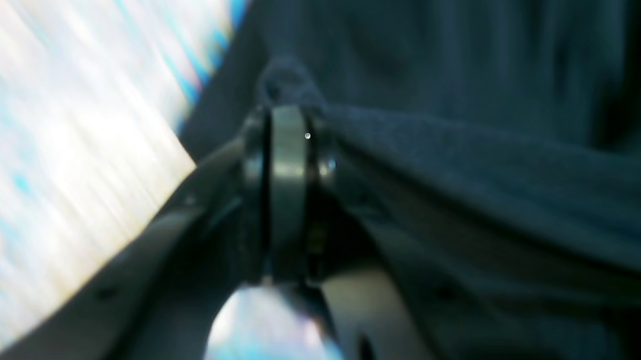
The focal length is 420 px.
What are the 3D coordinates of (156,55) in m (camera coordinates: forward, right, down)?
(0.187, -0.078, -0.059)

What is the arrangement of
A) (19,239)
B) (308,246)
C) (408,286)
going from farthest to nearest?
(19,239) > (308,246) > (408,286)

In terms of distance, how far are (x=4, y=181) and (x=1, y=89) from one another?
4.4cm

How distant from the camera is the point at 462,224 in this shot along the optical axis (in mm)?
182

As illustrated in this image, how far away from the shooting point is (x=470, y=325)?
59 millimetres

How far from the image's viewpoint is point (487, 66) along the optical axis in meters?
0.19

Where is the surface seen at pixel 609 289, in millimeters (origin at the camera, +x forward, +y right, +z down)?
(187, 122, 46)

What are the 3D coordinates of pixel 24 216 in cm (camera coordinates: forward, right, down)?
(17.7, -13.4, 1.7)

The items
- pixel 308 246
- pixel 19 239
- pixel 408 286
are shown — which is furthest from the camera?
pixel 19 239

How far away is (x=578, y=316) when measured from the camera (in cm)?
18.8

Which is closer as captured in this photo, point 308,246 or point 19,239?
point 308,246

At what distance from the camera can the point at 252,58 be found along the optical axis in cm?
18.2

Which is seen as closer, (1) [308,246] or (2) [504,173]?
(1) [308,246]

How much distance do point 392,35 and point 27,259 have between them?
0.19 meters

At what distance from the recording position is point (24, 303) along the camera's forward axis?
0.17 m

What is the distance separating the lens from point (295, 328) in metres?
0.18

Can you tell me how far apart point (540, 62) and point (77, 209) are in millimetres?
218

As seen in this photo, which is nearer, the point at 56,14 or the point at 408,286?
the point at 408,286

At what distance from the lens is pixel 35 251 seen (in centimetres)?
17.6

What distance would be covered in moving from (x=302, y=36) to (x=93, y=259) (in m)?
0.14

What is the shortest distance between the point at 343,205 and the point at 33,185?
163 mm

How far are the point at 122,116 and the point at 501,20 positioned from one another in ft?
0.58

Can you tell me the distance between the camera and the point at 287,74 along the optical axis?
0.593 ft
